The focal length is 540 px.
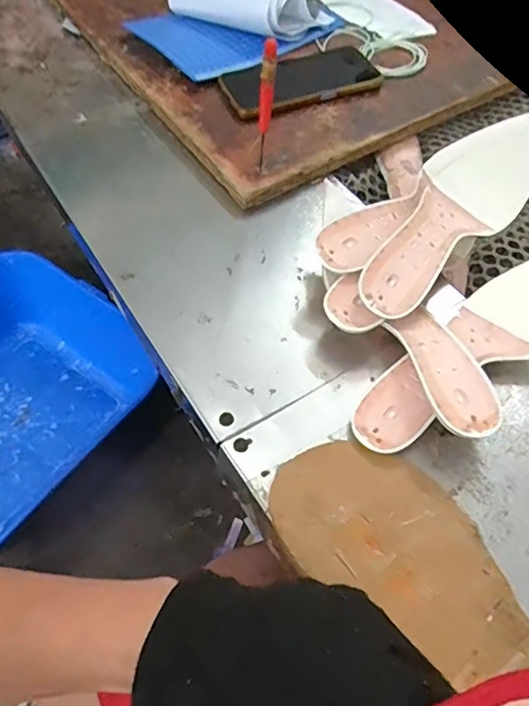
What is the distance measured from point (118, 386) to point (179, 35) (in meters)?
0.767

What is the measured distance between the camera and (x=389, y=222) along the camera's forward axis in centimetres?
43.0

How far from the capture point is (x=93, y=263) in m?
0.481

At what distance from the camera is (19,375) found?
121.6 cm

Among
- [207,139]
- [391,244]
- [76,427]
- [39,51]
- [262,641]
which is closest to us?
[262,641]

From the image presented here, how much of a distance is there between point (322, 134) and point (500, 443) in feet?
1.111

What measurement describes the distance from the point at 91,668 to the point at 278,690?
8.0cm

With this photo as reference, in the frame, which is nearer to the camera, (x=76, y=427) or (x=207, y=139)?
(x=207, y=139)

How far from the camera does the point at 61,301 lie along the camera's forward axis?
1.234 m

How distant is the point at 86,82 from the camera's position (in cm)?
60.6

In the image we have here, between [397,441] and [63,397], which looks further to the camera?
[63,397]

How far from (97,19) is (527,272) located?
0.574m

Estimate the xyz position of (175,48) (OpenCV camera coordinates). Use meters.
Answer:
(-0.096, -0.327, 0.582)

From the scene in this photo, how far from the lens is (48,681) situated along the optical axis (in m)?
0.225

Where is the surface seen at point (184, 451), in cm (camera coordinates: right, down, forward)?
(-16.0, 19.8, 109.0)

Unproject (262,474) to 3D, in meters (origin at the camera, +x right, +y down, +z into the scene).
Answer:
(-0.002, 0.081, 0.362)

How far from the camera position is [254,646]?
205 millimetres

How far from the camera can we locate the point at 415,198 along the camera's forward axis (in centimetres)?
45.0

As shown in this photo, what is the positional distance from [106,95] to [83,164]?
0.093 m

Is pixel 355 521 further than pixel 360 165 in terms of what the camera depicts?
No

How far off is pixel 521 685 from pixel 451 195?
0.380 m

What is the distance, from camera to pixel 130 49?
0.608 m

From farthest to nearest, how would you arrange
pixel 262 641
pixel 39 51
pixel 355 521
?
1. pixel 39 51
2. pixel 355 521
3. pixel 262 641
